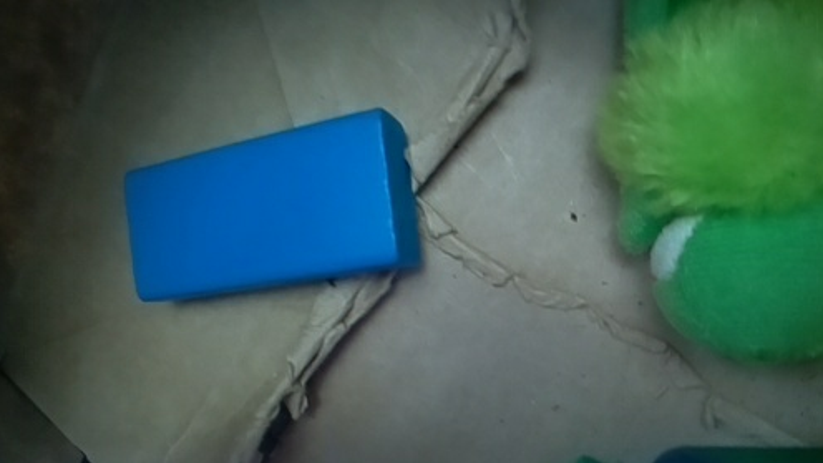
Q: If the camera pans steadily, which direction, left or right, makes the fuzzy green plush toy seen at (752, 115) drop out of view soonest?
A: Left.
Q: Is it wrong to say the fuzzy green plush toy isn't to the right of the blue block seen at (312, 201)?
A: Yes.
